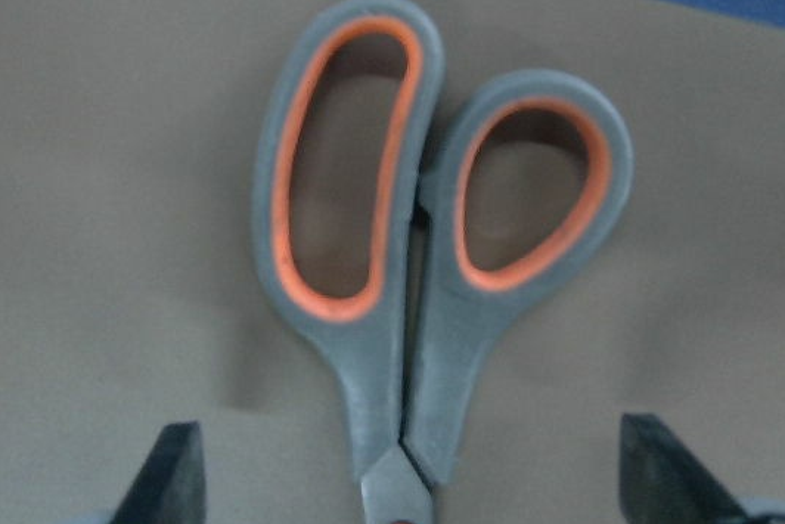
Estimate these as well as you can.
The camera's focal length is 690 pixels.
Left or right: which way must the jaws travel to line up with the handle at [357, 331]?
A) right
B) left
B)
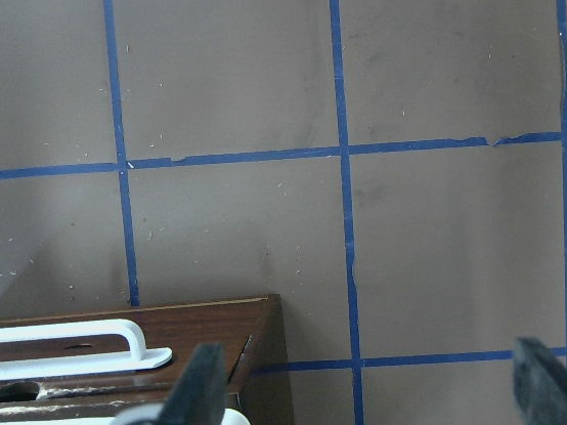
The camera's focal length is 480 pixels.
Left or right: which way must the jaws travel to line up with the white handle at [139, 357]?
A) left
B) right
A)
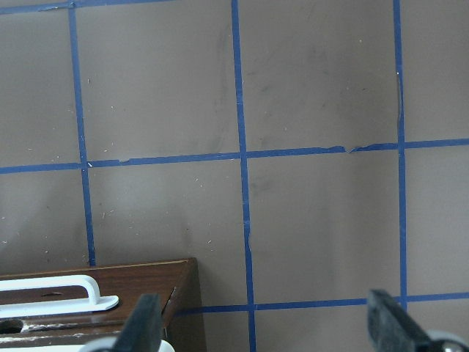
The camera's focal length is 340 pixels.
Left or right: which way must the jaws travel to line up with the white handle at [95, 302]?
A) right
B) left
B)
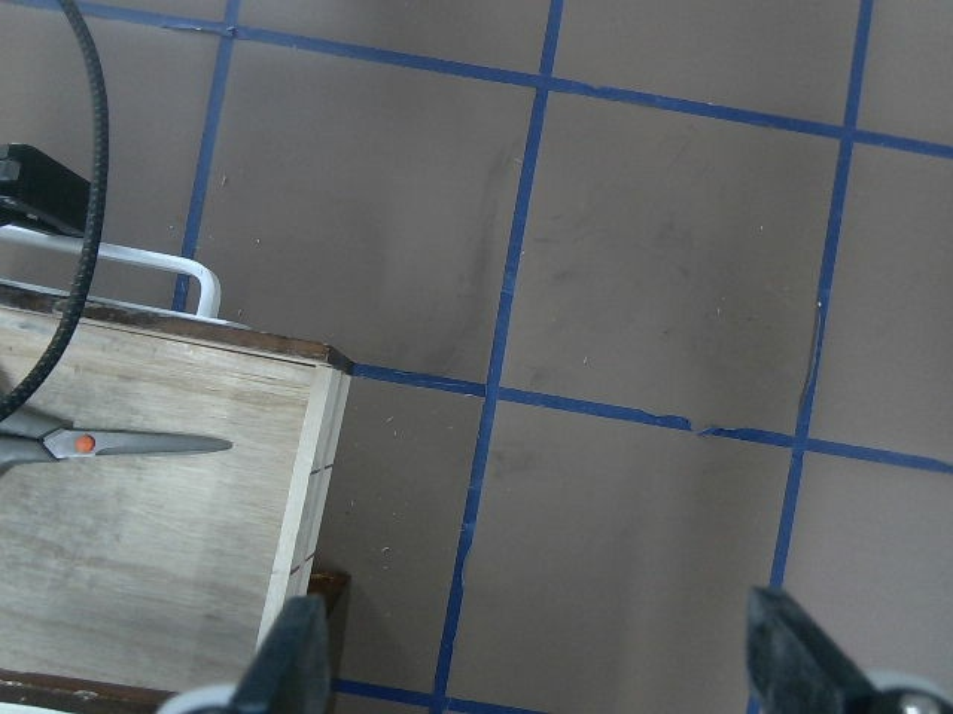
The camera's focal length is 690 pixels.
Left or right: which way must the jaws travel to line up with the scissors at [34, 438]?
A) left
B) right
A)
